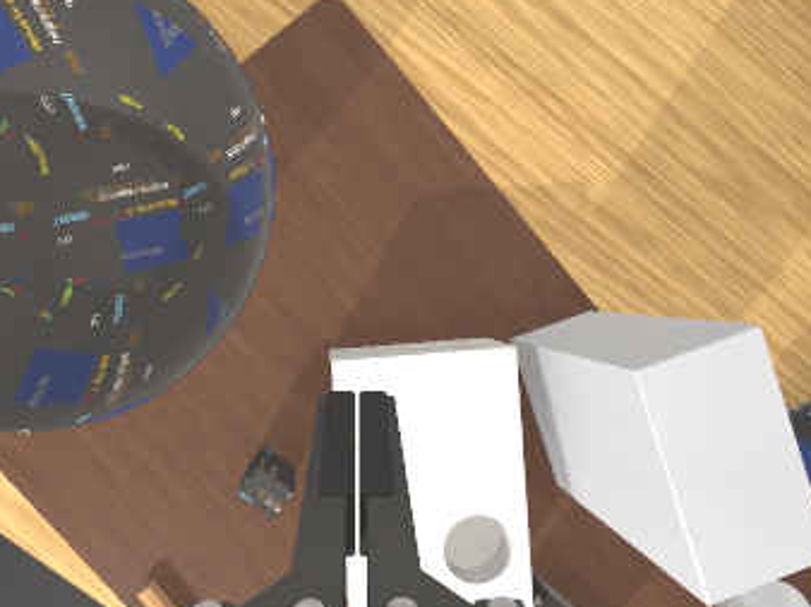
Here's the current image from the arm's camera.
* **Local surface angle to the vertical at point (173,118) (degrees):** 36
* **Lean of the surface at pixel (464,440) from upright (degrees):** 90
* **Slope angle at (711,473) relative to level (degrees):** 0
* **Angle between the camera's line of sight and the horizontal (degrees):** 82
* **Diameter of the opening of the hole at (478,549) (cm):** 4.2
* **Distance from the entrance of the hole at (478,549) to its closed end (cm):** 2.4
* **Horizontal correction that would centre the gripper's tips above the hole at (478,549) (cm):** 15.4
